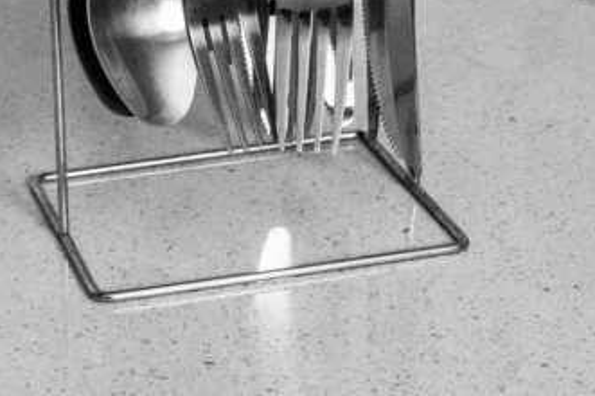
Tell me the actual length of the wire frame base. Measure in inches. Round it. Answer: The actual length of the wire frame base is close to 5 inches.
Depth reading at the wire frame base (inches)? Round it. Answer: From the lens, the wire frame base is about 34 inches away.
